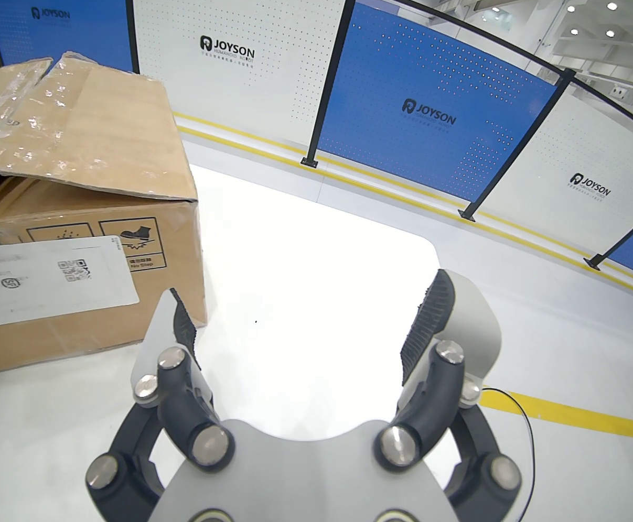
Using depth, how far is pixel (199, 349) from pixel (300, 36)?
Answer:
About 7.0 ft.
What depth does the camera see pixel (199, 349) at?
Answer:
Its depth is about 0.9 ft.
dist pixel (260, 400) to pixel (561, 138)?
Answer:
Around 9.0 ft.
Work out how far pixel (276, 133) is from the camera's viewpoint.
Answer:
Pixel (276, 133) sits about 7.0 ft away.
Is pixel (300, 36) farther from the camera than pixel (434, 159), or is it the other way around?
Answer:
It's pixel (434, 159).
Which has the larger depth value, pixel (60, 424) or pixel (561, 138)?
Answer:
Pixel (561, 138) is the farther one.
